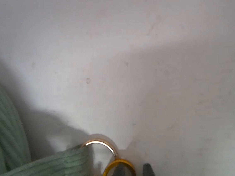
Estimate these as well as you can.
Work out how far pixel (133, 64) is from the camera's viewpoint. Report lengths in cm. Round it. Say it as you would aloud.
nine centimetres

What is the distance between the camera and the gold clasp near (133, 171)? Report lengths in cm. Round it. Say it as you would aloud.
nine centimetres

Check: pixel (171, 155) nearer than 4.2 centimetres to camera?
no

